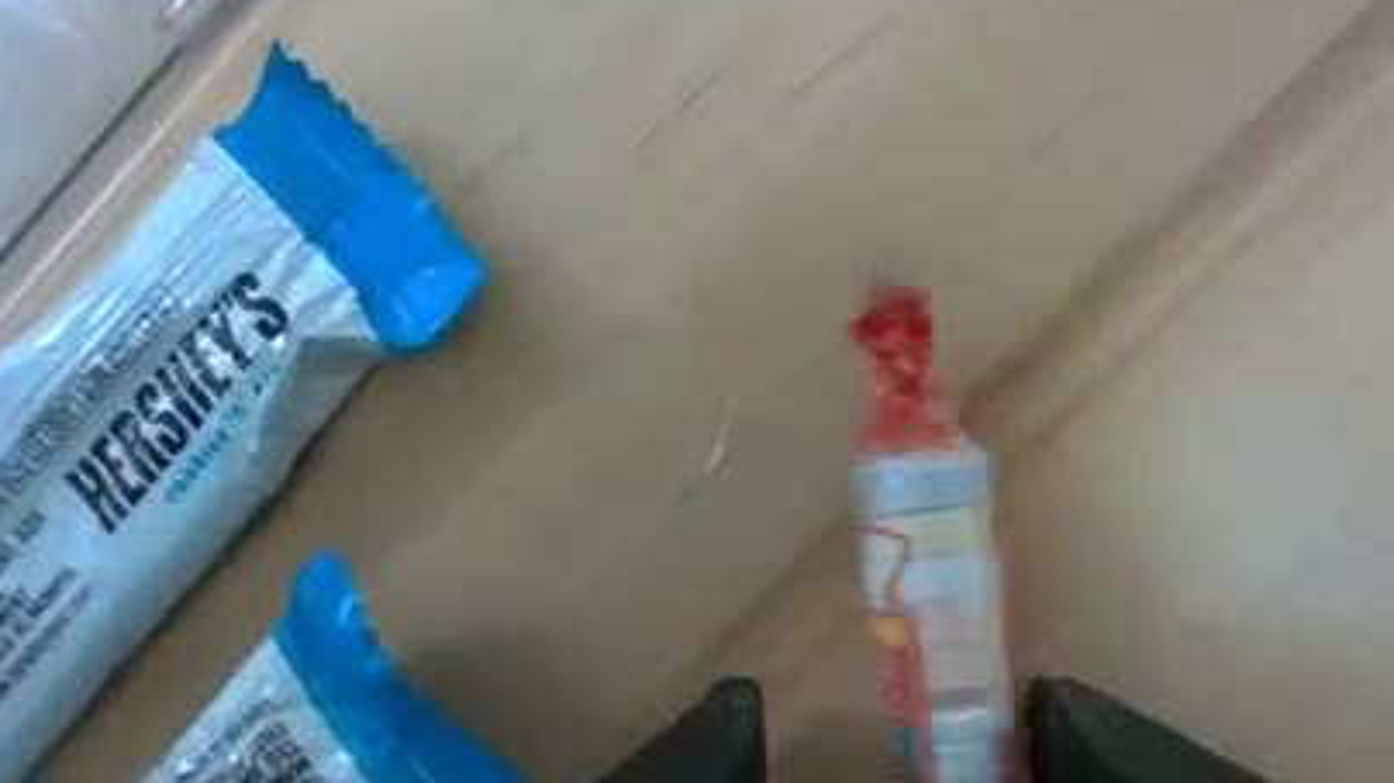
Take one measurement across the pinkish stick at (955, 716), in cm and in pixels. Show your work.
Physical size ≈ 1.0 cm
Edge pixels: (896, 724), (1012, 709)
Size in the image = √((1012 - 896)² + (724 - 709)²) = 117 px
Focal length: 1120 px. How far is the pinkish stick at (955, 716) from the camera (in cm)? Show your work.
Distance = focal length × physical size / size in the image = 1120 × 1.0 / 117 = 9.6 cm
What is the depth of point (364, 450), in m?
0.120
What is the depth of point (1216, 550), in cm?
10.6
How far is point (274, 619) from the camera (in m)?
0.122
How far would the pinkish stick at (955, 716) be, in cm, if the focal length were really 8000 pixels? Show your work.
Distance = focal length × physical size / size in the image = 8000 × 1.0 / 117 = 68.4 cm
